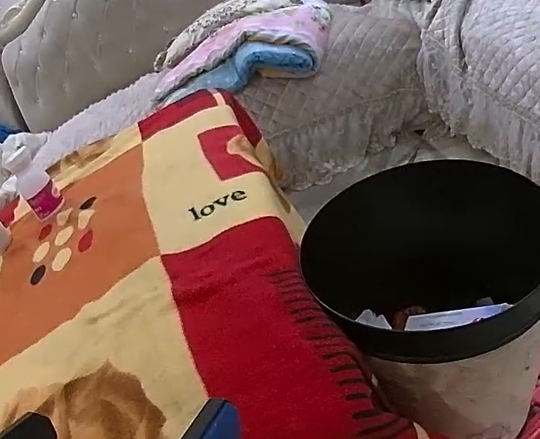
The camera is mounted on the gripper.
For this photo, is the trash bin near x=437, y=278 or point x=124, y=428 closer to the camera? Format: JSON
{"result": "point x=124, y=428"}
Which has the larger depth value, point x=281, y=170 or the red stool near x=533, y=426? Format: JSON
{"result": "point x=281, y=170"}
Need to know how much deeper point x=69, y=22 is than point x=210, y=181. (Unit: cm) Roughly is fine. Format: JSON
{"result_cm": 110}
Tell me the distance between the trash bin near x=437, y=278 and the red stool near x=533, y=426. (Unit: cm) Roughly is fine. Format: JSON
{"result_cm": 20}
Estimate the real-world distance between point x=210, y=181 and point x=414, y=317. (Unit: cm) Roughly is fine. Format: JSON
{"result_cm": 25}
